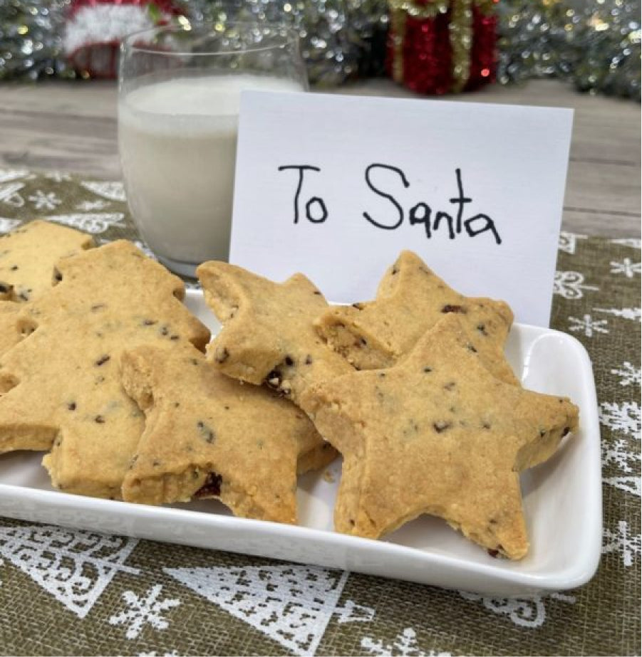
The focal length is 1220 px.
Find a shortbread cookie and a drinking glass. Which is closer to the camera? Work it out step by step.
Shortbread cookie: pixel (437, 442), depth ≈ 35.5 cm
Drinking glass: pixel (193, 127), depth ≈ 46.4 cm
Comparison: 35.5 < 46.4
Closer: shortbread cookie
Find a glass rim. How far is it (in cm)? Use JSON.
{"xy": [211, 28], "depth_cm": 50.0}
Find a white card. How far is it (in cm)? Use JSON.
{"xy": [400, 193], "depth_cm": 45.4}
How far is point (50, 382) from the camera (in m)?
0.38
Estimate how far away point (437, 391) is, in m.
0.37
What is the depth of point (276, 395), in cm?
38.1
